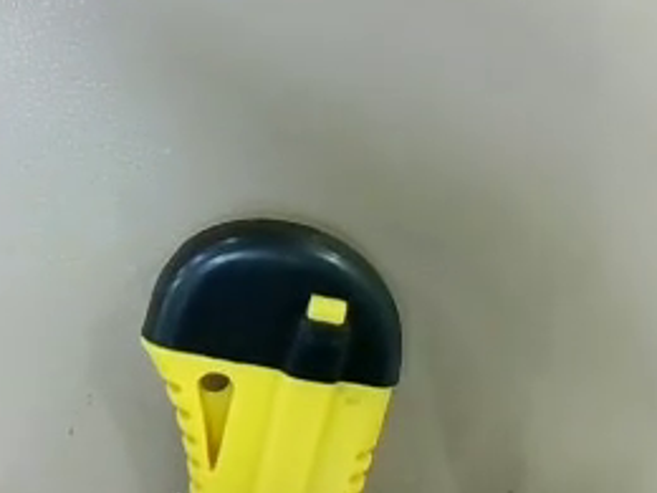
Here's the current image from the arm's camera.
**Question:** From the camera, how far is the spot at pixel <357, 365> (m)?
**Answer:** 0.13 m

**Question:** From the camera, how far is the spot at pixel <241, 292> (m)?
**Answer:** 0.13 m

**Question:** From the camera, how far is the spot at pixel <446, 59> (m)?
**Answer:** 0.14 m

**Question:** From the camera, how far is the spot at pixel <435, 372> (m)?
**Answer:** 0.15 m

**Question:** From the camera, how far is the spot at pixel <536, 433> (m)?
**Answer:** 0.15 m

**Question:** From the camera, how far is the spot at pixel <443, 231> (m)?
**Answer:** 0.14 m

